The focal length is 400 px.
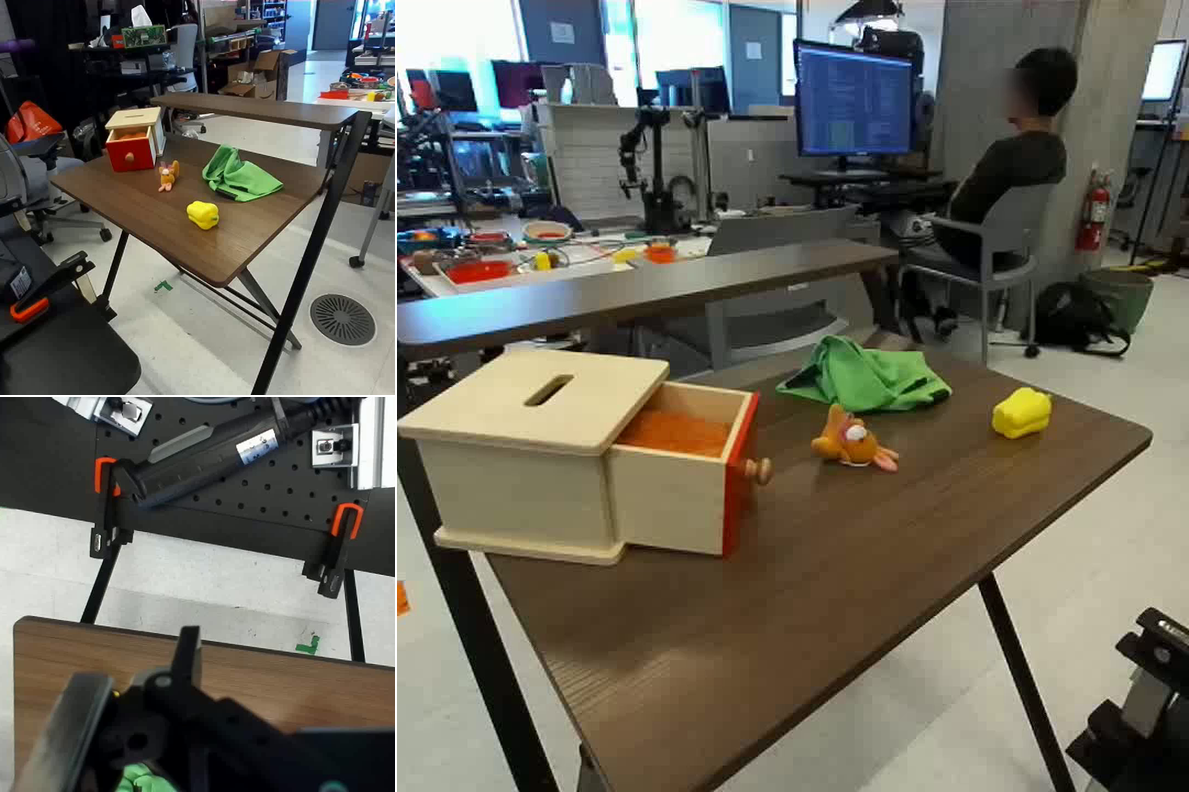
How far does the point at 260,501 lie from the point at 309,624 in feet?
2.767

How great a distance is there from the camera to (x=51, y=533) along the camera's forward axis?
1316 mm

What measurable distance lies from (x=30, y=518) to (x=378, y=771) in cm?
137.3

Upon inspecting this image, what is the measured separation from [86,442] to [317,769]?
0.512 m

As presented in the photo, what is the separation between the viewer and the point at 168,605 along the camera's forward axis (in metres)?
1.305

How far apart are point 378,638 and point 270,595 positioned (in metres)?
0.374

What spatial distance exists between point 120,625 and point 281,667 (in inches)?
33.95

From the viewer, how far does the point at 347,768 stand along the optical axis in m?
0.073

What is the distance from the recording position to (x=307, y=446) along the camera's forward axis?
472mm

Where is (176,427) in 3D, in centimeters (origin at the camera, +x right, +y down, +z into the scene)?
(-2.4, -19.6, 48.0)

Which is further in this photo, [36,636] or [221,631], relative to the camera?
[221,631]

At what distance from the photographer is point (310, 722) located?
1.934 feet

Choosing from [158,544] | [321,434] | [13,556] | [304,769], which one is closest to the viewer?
[304,769]

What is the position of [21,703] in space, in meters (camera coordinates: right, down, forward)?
(-0.258, 0.162, 0.633)

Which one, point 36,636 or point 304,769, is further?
point 36,636

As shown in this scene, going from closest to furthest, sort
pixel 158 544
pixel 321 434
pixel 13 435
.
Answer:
1. pixel 321 434
2. pixel 13 435
3. pixel 158 544

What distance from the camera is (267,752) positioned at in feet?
0.264

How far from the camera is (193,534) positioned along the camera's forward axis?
53.4cm

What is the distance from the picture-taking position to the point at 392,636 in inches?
48.14

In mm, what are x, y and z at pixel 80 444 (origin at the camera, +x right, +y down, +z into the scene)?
(-140, -182, 511)

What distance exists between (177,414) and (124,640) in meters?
0.303

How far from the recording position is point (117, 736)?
0.104 m

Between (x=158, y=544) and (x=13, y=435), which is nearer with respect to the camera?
(x=13, y=435)
